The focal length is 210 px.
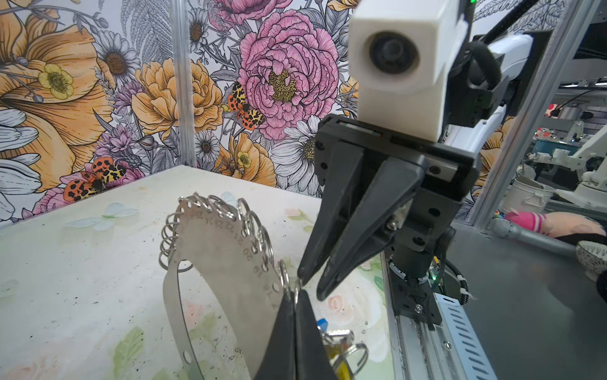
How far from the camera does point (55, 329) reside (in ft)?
0.86

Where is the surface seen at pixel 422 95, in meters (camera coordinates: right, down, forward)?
(0.063, -0.040, 0.105)

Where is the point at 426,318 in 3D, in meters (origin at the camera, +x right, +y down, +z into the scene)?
(0.202, 0.195, 0.328)

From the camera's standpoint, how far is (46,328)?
0.26 m

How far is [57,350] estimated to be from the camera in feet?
0.80

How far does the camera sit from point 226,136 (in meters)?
0.80

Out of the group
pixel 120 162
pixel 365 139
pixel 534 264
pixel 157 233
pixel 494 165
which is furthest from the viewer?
pixel 120 162

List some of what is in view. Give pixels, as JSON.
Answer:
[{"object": "keyring", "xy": [230, 256]}]

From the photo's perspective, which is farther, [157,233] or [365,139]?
[157,233]

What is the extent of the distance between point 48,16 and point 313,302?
2.413ft

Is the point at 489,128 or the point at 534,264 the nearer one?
the point at 489,128

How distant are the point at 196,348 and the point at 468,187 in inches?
12.66

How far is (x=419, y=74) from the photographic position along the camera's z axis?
79 millimetres

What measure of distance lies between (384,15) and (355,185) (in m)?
0.09

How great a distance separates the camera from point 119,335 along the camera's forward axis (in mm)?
266

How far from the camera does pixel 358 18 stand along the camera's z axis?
75 mm

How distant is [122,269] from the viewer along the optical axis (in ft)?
1.16

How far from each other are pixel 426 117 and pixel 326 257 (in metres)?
0.09
